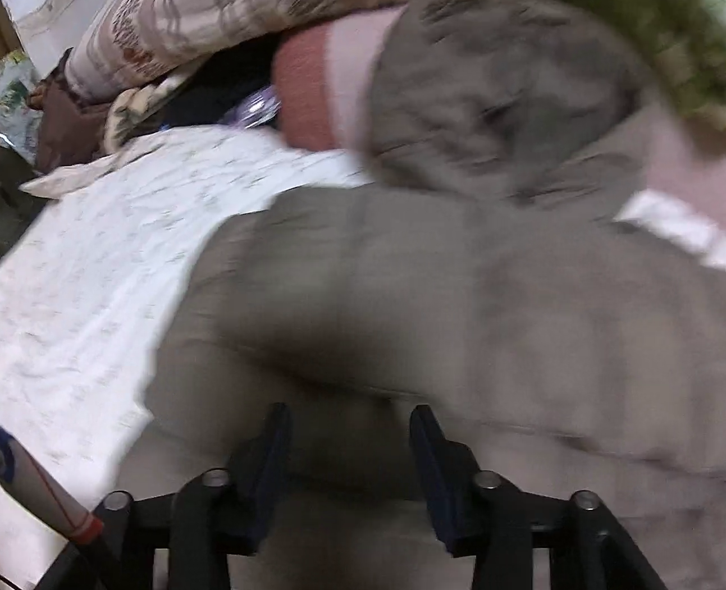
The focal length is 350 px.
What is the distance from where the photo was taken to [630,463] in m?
0.140

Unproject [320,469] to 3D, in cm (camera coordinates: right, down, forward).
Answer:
(-2.0, 8.2, 14.6)

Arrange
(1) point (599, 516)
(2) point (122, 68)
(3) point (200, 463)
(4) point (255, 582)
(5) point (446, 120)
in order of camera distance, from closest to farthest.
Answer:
(1) point (599, 516) < (4) point (255, 582) < (3) point (200, 463) < (5) point (446, 120) < (2) point (122, 68)

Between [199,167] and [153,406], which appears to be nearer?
[153,406]

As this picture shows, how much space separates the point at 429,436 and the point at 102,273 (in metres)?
0.392

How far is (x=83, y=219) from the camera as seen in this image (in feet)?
1.277

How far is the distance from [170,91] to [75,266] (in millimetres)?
320

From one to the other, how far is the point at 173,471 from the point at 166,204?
1.055 feet

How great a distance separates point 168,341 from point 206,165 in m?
0.292

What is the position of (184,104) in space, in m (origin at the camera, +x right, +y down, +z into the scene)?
(-0.287, -0.321, 0.449)

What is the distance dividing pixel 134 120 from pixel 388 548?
2.106ft

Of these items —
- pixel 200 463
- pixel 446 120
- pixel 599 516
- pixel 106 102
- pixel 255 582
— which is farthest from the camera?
pixel 106 102

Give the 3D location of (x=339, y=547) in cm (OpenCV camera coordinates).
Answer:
(-1.0, 12.0, 13.2)

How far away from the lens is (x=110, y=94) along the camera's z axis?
41.3cm

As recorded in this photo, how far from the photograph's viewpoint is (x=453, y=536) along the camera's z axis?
0.063 m

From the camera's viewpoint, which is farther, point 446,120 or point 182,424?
point 446,120

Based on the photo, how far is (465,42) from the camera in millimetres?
244

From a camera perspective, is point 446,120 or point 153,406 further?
point 446,120

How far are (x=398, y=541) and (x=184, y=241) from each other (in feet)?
1.068

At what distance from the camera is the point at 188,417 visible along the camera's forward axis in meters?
0.165

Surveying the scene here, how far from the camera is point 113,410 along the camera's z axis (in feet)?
0.702

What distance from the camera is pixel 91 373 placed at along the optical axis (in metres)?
0.235

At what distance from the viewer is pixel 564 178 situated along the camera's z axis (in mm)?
246
